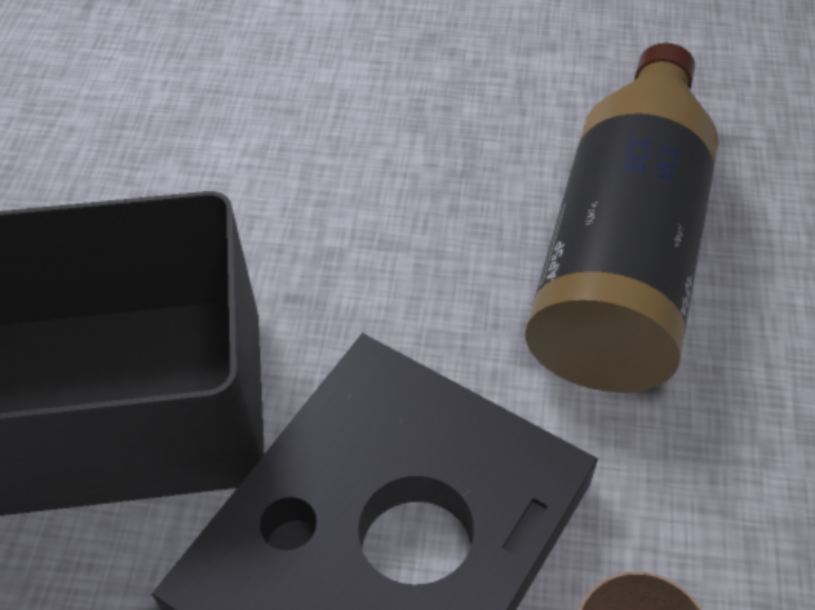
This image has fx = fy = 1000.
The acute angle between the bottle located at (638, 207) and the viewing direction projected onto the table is 18°.
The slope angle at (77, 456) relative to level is 90°.
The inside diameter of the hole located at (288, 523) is 2 cm.
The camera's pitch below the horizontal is 54°.
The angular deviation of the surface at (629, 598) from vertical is 7°.
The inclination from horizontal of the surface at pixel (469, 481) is 0°.
